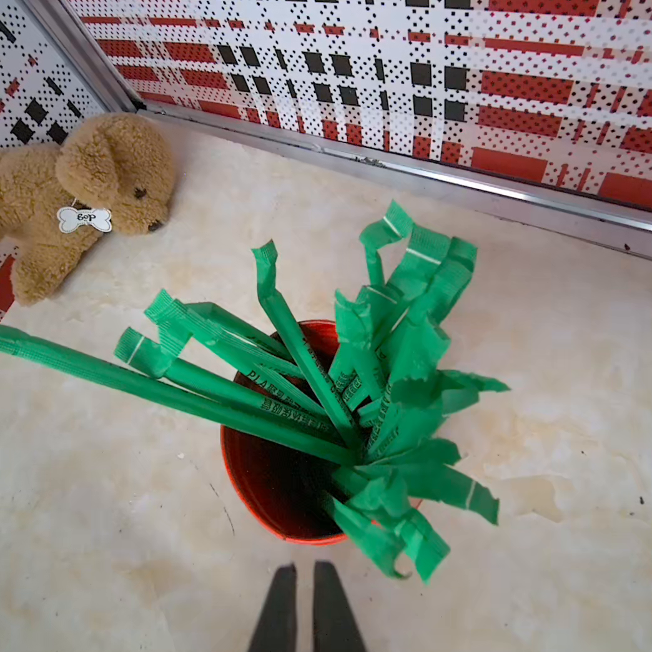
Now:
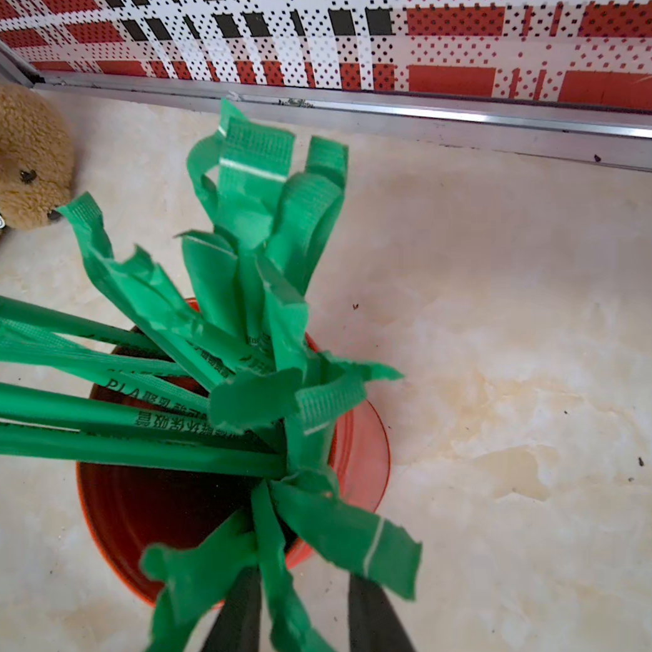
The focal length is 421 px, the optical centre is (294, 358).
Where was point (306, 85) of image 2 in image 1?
[381, 148]
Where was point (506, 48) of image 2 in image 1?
[558, 147]
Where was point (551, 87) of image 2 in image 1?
[593, 182]
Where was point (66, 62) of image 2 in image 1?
[170, 97]
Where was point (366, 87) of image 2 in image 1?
[434, 158]
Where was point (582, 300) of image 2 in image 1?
[605, 362]
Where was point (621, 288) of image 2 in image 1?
[638, 357]
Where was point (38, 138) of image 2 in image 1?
[153, 164]
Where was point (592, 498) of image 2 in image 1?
[599, 525]
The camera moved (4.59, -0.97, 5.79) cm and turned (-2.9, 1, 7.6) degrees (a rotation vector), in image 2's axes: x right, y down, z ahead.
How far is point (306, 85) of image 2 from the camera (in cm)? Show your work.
Match in image 1: (381, 148)
Lens distortion: small, but non-square pixels can throw off triangulation
Depth by eye ≈ 39.9 cm
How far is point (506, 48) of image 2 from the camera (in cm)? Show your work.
Match in image 1: (558, 147)
Lens distortion: small, but non-square pixels can throw off triangulation
Depth by eye ≈ 30.3 cm
